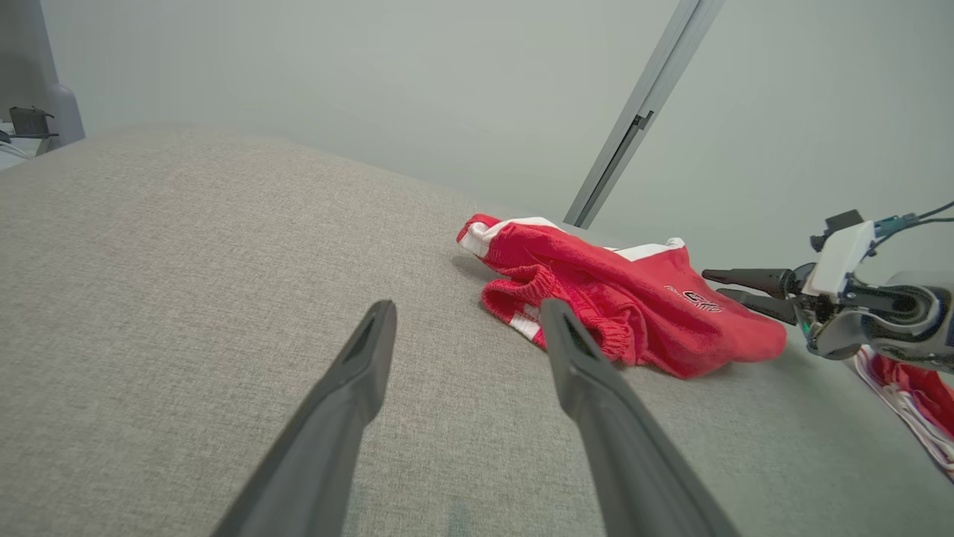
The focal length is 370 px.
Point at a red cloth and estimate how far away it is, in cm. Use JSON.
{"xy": [660, 321], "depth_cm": 25.2}
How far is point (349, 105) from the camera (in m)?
0.627
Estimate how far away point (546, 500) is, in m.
0.177
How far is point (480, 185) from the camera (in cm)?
72.7
